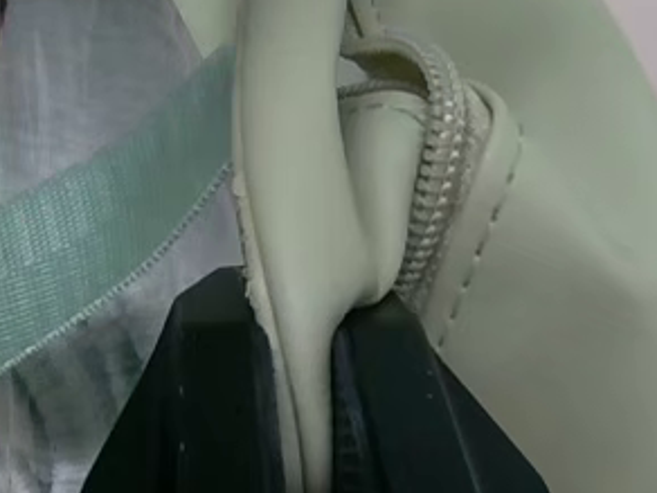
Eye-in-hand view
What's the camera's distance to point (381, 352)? 7.7cm.
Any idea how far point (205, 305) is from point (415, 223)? 2.6cm.
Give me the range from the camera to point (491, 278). 9.5cm.
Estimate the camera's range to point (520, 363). 9.7cm.
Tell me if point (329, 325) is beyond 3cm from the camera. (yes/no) Yes.
